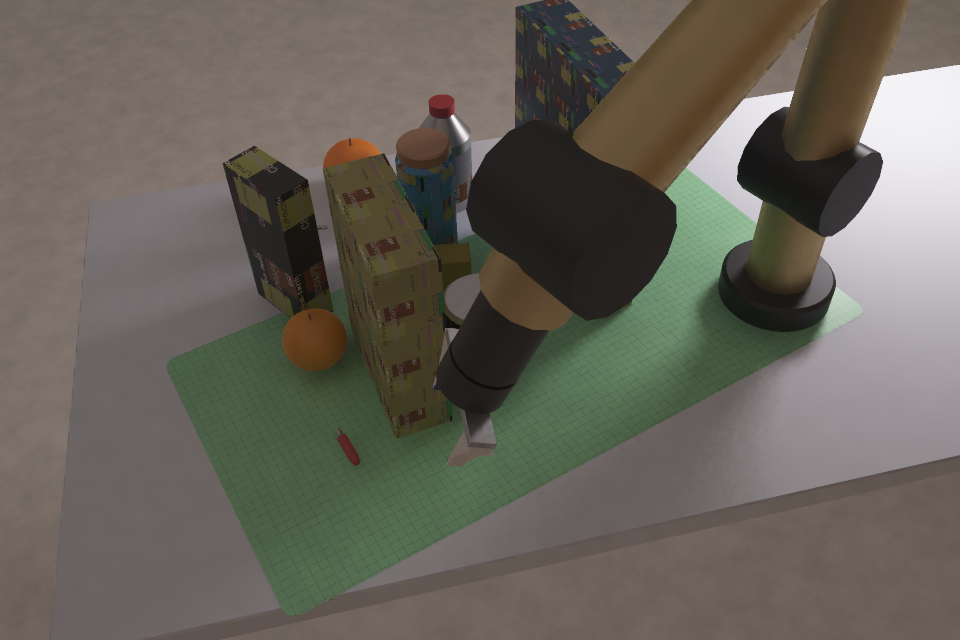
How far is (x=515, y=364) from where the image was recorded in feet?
2.152

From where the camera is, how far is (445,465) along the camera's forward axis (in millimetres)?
884

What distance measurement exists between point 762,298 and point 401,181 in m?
0.406

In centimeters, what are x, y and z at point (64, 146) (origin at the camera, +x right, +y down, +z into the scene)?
(-112.1, -46.8, 249.5)

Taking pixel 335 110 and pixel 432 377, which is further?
pixel 335 110

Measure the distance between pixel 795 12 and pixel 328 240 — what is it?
646 mm

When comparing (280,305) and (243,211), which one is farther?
(280,305)

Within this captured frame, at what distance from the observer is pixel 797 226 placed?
0.917 meters

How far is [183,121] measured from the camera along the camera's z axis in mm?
2564

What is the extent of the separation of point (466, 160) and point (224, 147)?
5.091ft

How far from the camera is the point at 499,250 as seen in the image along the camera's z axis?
602 mm

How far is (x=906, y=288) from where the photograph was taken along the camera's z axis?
103.5 cm

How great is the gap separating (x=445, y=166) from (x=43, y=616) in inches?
43.99

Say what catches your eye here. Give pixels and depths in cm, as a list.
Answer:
- box [279,232]: 91.5 cm

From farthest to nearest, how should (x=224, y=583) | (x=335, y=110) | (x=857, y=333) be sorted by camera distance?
(x=335, y=110) > (x=857, y=333) > (x=224, y=583)

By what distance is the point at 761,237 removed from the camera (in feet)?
3.140

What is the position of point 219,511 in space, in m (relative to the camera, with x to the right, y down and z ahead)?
(-0.241, 0.177, 0.855)

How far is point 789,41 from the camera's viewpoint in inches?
24.71
